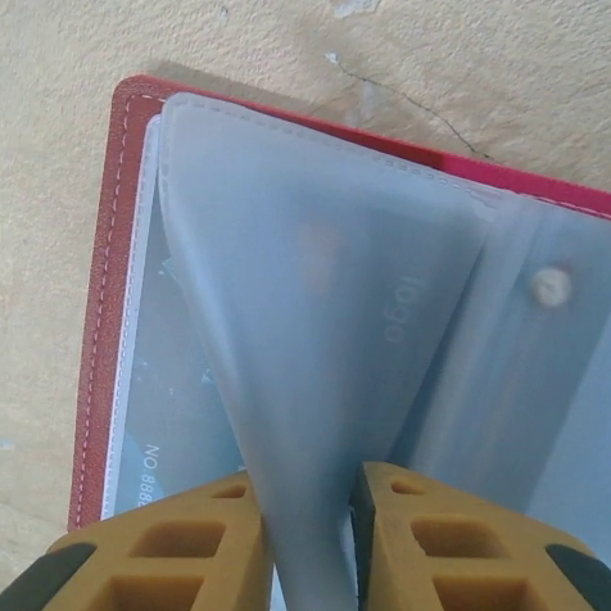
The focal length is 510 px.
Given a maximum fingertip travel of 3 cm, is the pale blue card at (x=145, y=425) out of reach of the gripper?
Yes.
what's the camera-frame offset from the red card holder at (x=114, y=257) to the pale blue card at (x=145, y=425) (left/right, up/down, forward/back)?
0.4 cm to the right, 3.6 cm down and 0.6 cm forward.
